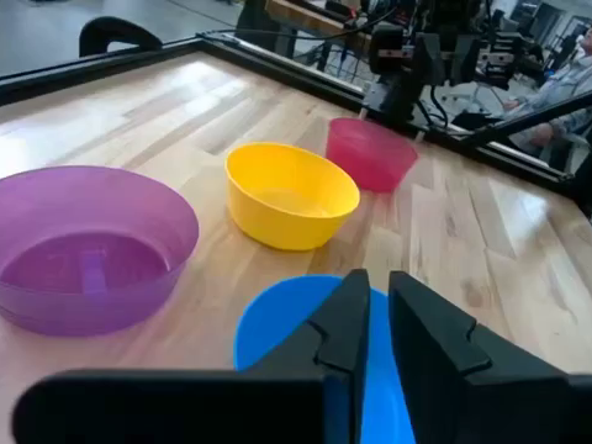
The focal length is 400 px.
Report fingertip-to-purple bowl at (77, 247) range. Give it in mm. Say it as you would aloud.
Two hundred thirty-seven millimetres.

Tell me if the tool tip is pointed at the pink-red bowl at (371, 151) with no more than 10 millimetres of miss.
No.

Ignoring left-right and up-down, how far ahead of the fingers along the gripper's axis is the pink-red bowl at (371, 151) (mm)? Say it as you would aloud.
Three hundred ninety-seven millimetres.

